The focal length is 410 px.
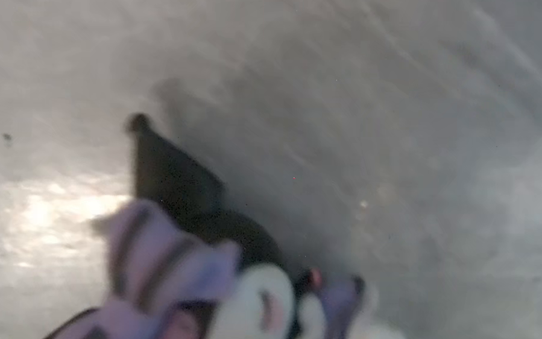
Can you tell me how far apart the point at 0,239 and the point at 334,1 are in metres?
0.086

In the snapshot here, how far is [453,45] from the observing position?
0.080 metres

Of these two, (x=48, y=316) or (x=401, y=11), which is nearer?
(x=401, y=11)

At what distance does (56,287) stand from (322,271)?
0.062 meters

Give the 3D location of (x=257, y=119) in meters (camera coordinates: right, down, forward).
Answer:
(-0.003, -0.010, 0.082)

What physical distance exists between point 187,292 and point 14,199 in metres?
0.051

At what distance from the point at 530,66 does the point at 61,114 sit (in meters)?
0.094

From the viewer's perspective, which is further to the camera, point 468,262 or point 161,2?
point 468,262

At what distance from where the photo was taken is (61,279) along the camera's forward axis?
93 millimetres

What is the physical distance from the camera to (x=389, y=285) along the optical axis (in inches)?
3.89

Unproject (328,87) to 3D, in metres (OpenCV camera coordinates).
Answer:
(0.011, -0.016, 0.081)

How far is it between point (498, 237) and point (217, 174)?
0.065m

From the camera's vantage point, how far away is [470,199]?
0.302ft

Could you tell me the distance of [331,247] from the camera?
0.309 ft

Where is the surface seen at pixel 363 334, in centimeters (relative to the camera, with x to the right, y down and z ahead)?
(1.6, 2.7, 7.5)

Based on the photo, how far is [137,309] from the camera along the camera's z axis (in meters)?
0.061

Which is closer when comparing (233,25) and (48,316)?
(233,25)

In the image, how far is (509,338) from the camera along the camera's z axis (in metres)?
0.106

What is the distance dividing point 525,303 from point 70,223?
108 mm

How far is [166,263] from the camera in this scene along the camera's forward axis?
0.201ft

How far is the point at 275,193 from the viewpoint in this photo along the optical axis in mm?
89
